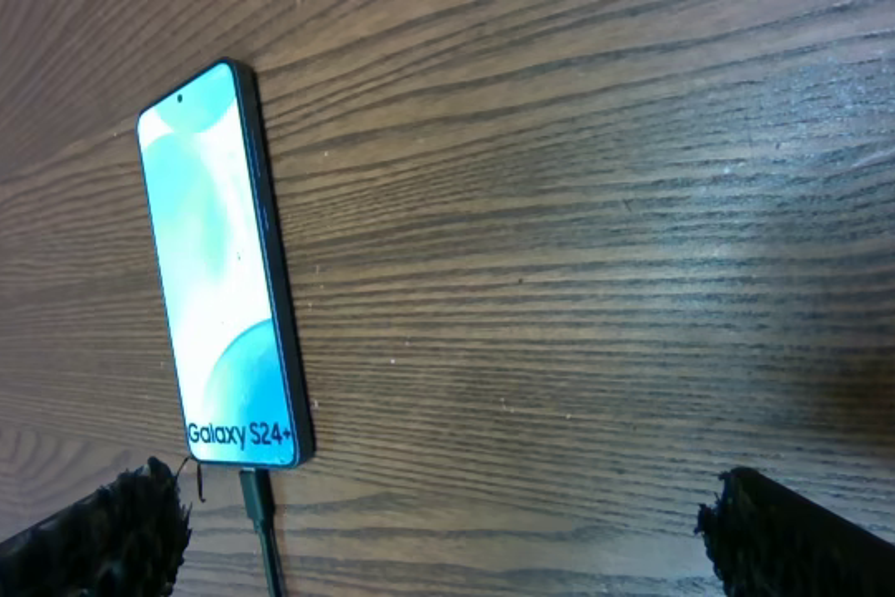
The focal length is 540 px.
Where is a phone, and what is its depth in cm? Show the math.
Position in the image: (206, 173)
Edges: (191, 79), (254, 465)
Span in the image = √((254 - 191)² + (465 - 79)²) = 391 px
Real span ≈ 15.5 cm
Distance = focal length · real span / span in the image = 540 · 15.5 / 391 = 21.4 cm
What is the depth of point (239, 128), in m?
0.200
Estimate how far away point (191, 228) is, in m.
0.220
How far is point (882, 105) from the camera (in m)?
0.109
